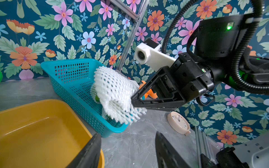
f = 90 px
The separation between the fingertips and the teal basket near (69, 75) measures 43 centimeters.
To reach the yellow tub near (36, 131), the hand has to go left.
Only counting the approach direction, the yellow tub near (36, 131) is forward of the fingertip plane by 11 centimeters.
